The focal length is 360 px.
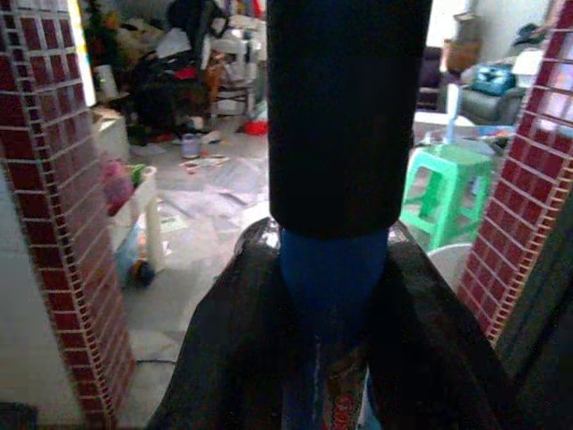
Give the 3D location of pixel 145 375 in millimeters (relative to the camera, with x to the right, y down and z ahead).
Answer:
(-373, 433, 961)

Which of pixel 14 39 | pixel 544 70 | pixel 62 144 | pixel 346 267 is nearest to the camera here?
pixel 346 267

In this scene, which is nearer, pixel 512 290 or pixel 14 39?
pixel 14 39

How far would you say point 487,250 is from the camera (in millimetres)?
829

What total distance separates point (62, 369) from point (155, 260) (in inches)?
22.72

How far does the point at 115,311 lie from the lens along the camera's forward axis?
826mm

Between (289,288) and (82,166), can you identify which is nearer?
(289,288)

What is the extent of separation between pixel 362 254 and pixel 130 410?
3.345ft

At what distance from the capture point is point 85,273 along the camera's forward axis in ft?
2.188

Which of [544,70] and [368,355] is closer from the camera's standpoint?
[368,355]

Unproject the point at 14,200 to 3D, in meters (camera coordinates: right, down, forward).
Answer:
(-0.414, -0.017, 0.554)

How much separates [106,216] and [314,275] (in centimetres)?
79.5

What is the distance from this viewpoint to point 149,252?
129.0 centimetres

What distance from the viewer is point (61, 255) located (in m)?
0.603

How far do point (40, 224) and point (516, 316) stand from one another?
35.50 inches

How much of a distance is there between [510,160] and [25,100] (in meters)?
0.868

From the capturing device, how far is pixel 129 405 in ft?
2.925

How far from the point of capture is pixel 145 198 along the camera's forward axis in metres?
1.124

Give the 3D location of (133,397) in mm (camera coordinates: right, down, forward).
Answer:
(-382, 463, 908)

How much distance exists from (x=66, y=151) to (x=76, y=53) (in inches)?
6.80

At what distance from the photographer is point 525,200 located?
72.0 centimetres

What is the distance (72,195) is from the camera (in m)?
0.612

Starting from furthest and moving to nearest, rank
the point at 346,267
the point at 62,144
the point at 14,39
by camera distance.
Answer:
1. the point at 62,144
2. the point at 14,39
3. the point at 346,267
